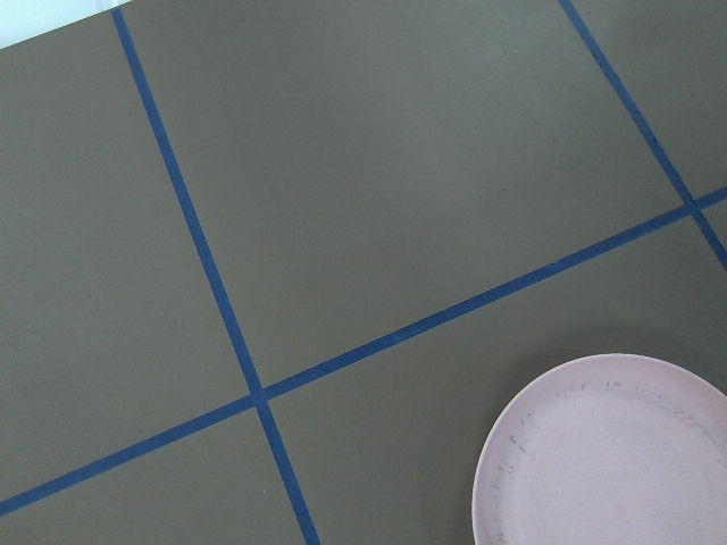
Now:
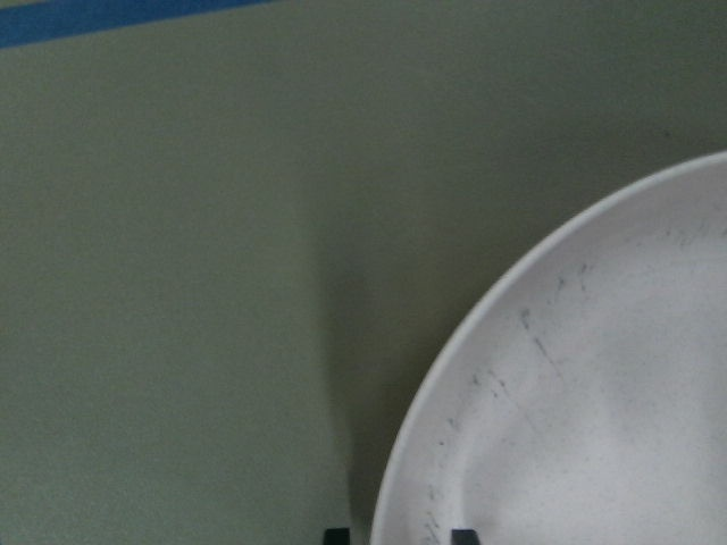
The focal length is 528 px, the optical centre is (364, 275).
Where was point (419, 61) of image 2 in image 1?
[448, 351]
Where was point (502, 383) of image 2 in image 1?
[511, 466]
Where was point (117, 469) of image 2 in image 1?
[371, 530]
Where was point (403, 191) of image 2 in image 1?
[454, 398]
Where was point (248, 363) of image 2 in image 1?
[412, 477]
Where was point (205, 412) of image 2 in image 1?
[399, 500]
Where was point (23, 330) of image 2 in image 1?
[330, 479]
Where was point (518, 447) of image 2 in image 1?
[526, 493]
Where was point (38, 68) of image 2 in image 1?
[323, 384]
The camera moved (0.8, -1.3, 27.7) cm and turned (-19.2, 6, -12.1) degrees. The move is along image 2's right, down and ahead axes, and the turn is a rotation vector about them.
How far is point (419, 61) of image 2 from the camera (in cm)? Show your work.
Match in image 1: (448, 351)
Lens distortion: small
Corrected for the turn = (448, 351) rotated by (19.2, -6, 12.1) degrees = (393, 184)
Disparity in y = 184 - 61 = 123 px
Pixels from centre = 184 - 275 = -91 px
Depth = (focal length * move down - pixels from centre * move ahead) / disparity = (528 * (-1.3) - (-91) * 27.7) / 123 = (-686.4 - (-2520.7)) / 123 = 1834.3 / 123 = 14.9 cm
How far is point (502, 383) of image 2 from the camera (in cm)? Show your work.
Match in image 1: (511, 466)
Lens distortion: small
Corrected for the turn = (511, 466) rotated by (19.2, -6, 12.1) degrees = (424, 299)
Disparity in y = 299 - 383 = -84 px
Pixels from centre = 299 - 275 = 24 px
Depth = (focal length * move down - pixels from centre * move ahead) / disparity = (528 * (-1.3) - 24 * 27.7) / (-84) = (-686.4 - 664.8) / (-84) = -1351.2 / (-84) = 16.1 cm
